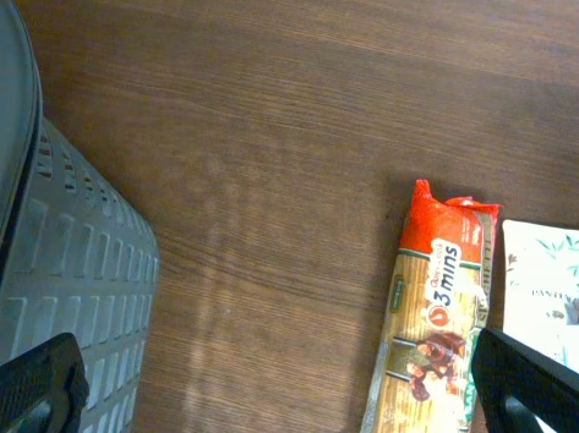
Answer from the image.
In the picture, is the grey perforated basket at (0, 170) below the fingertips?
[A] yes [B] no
[B] no
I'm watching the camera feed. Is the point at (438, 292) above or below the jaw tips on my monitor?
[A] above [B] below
[A] above
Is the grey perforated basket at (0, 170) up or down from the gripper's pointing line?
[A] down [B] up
[B] up
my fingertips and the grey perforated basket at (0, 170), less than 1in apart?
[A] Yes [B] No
[B] No
